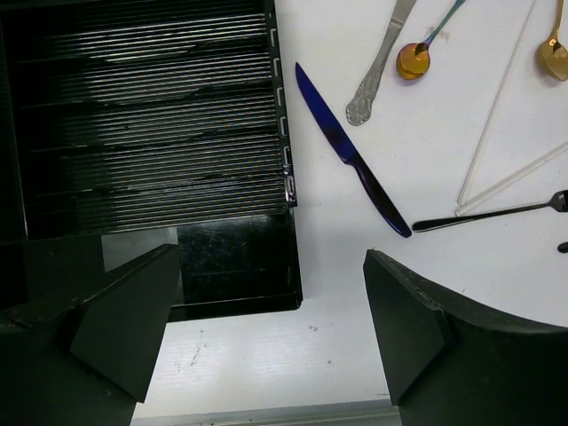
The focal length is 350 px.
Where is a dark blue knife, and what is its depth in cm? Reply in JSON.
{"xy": [330, 126], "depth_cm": 36.2}
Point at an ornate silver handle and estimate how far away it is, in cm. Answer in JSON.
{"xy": [359, 106], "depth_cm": 36.3}
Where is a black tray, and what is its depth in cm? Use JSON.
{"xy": [143, 115], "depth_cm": 35.4}
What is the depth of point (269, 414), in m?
0.37
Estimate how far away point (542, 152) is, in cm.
36.7
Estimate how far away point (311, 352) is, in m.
0.37
